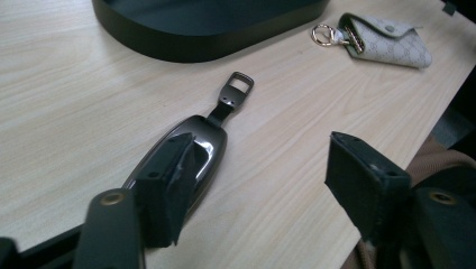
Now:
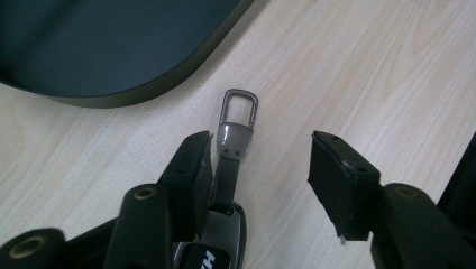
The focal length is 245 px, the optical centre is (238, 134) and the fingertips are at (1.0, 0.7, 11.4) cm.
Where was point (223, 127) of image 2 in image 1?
[227, 86]
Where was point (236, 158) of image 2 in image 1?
[230, 105]
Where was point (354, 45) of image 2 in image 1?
[324, 80]
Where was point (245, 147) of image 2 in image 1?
[238, 103]
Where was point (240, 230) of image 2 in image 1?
[220, 144]
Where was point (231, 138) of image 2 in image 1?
[231, 93]
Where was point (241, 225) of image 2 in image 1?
[222, 142]
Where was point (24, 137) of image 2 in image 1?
[89, 53]
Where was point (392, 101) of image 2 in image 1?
[349, 118]
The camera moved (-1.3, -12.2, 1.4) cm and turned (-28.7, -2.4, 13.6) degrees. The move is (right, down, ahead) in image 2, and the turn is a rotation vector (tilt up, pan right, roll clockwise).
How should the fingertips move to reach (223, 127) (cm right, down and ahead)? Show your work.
Same point in image 1: (227, 86)
Lens distortion: small
Corrected for the turn = (227, 86) rotated by (28.7, 2.4, -13.6) degrees = (204, -64)
Parallax in y = -64 - 127 = -191 px
Pixels from centre = -64 - 134 = -198 px
Depth = (focal length · move down - pixels from centre · move ahead) / parallax = (245 · (-12.2) - (-198) · 1.4) / (-191) = (-2989 - (-277.2)) / (-191) = -2711.8 / (-191) = 14.2 cm
Right of the camera = (x - centre x) · depth / focal length = (223 - 238) · 14.2 / 245 = -0.9 cm
Down from the camera = (y - centre y) · depth / focal length = (127 - 134) · 14.2 / 245 = -0.4 cm
From the fingertips = (right, down, depth) - fingertips = (-0.9, -0.4, 14.2) - (1.0, 0.7, 11.4) = (-1.9, -1.1, 2.8) cm
Between the fingers? no
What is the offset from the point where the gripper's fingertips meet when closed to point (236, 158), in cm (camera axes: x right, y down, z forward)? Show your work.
Same point in image 1: (230, 105)
Lens distortion: small
Corrected for the turn = (230, 105) rotated by (28.7, 2.4, -13.6) degrees = (215, -37)
Parallax in y = -37 - 158 = -195 px
Pixels from centre = -37 - 134 = -171 px
Depth = (focal length · move down - pixels from centre · move ahead) / parallax = (245 · (-12.2) - (-171) · 1.4) / (-195) = (-2989 - (-239.4)) / (-195) = -2749.6 / (-195) = 14.1 cm
Right of the camera = (x - centre x) · depth / focal length = (236 - 238) · 14.1 / 245 = -0.1 cm
Down from the camera = (y - centre y) · depth / focal length = (158 - 134) · 14.1 / 245 = 1.4 cm
From the fingertips = (right, down, depth) - fingertips = (-0.1, 1.4, 14.1) - (1.0, 0.7, 11.4) = (-1.1, 0.7, 2.7) cm
Between the fingers? no
